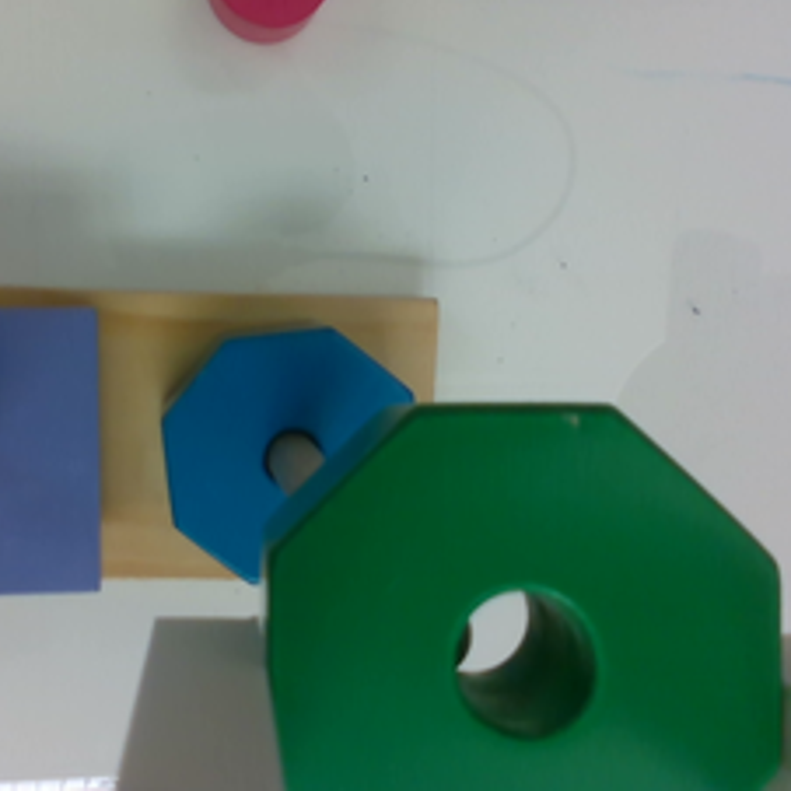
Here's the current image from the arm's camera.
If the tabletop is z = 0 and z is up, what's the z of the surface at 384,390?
50 millimetres
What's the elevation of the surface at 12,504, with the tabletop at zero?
51 millimetres
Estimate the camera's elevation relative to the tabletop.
333 millimetres
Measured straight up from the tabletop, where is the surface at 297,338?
50 millimetres
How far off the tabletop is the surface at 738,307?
0 millimetres
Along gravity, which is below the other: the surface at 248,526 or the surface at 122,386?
The surface at 122,386
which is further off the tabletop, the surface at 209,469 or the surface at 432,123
The surface at 209,469
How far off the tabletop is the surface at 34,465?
51 millimetres
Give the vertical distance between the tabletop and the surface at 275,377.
50 millimetres
